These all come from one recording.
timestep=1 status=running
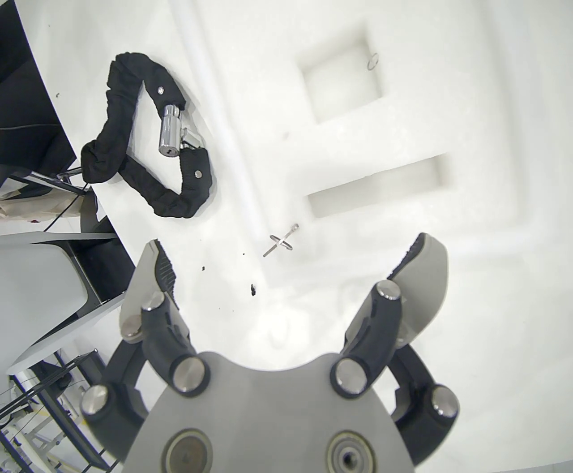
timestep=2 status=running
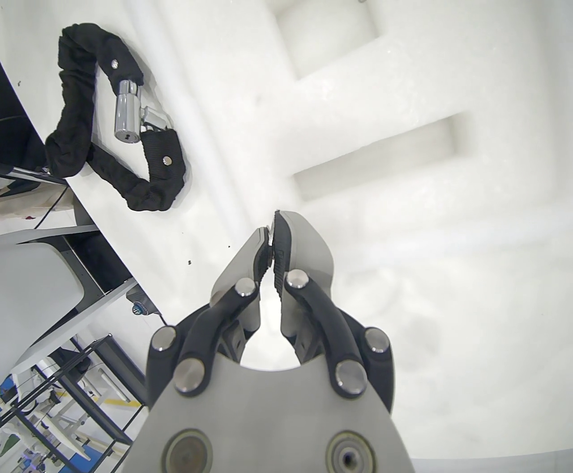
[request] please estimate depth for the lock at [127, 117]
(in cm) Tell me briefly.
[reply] Looks like 16.5 cm.
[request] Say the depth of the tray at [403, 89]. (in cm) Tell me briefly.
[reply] Depth: 11.2 cm.
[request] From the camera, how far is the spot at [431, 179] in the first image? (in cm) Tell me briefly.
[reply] The camera is 14.2 cm from the spot at [431, 179] in the first image.
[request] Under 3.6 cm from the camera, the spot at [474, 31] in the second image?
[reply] no
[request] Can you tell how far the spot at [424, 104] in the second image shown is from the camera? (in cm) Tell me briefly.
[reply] About 11.0 cm from the camera.
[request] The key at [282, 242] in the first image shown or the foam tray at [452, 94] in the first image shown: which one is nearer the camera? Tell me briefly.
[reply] The nearer one is the foam tray.
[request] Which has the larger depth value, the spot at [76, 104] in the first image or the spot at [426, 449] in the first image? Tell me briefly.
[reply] Farther: the spot at [76, 104] in the first image
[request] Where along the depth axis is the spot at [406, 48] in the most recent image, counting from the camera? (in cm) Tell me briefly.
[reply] 10.4 cm, roughly.
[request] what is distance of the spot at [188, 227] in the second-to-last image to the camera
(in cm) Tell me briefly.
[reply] About 27.3 cm.
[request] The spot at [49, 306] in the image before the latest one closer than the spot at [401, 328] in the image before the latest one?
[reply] no
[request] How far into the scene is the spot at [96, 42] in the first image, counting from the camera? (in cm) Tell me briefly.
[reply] The camera is 24.6 cm from the spot at [96, 42] in the first image.
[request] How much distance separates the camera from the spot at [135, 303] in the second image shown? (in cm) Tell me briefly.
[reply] The camera is 74.3 cm from the spot at [135, 303] in the second image shown.
